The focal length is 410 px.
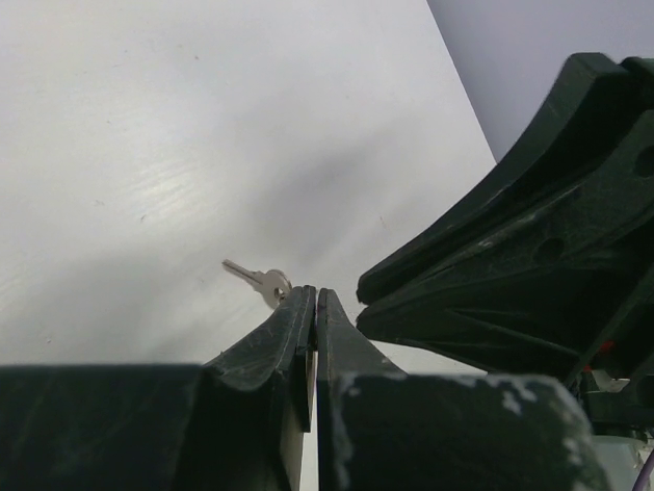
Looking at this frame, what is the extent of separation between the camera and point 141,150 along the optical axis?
8.83 inches

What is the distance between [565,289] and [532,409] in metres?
0.12

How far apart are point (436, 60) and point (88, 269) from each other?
18.58 inches

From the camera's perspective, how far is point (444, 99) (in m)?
0.50

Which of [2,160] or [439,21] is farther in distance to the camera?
[439,21]

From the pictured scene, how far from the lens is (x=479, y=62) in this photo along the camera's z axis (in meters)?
0.59

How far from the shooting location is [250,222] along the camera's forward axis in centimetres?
26.5

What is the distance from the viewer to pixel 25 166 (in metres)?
0.18

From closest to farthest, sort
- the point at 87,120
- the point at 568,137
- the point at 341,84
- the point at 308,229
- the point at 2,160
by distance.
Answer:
1. the point at 568,137
2. the point at 2,160
3. the point at 87,120
4. the point at 308,229
5. the point at 341,84

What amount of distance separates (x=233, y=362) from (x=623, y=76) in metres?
0.13

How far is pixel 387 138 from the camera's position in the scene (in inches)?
15.63

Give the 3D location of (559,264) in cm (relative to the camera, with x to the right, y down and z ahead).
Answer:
(6.8, 0.6, 11.7)

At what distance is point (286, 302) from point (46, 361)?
0.413 ft

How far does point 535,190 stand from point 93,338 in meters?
0.20

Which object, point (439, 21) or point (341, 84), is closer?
point (341, 84)

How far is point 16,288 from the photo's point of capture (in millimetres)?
173

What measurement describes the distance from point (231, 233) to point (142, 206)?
0.179 feet

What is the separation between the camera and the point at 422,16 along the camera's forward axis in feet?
1.67

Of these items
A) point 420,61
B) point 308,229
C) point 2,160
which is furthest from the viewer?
point 420,61

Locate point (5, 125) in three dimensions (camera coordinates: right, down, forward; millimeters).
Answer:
(-145, -54, 183)

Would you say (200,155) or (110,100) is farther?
(200,155)

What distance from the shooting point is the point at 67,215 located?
192mm

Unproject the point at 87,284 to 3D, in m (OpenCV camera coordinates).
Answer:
(-0.114, 0.019, 0.192)
